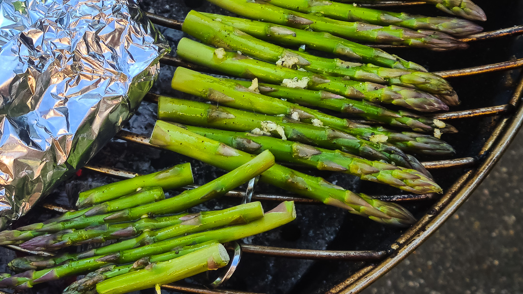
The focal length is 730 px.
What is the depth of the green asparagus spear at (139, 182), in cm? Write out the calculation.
Endpoints: (78, 197), (191, 172)
Physical size ≈ 5.8 cm
Size in the image = √((191 - 78)² + (197 - 172)²) = 116 px
Depth = focal length × physical size / size in the image = 730 × 5.8 / 116 = 36.5 cm
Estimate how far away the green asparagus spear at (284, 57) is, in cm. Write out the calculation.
Endpoints: (186, 17), (458, 98)
Physical size ≈ 14.9 cm
Size in the image = √((458 - 186)² + (98 - 17)²) = 284 px
Depth = focal length × physical size / size in the image = 730 × 14.9 / 284 = 38.3 cm
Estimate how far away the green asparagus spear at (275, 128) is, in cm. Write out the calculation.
Endpoints: (157, 105), (415, 158)
Physical size ≈ 13.4 cm
Size in the image = √((415 - 157)² + (158 - 105)²) = 263 px
Depth = focal length × physical size / size in the image = 730 × 13.4 / 263 = 37.2 cm
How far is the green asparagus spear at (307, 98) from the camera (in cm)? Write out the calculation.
Endpoints: (171, 82), (446, 128)
Physical size ≈ 14.4 cm
Size in the image = √((446 - 171)² + (128 - 82)²) = 279 px
Depth = focal length × physical size / size in the image = 730 × 14.4 / 279 = 37.7 cm
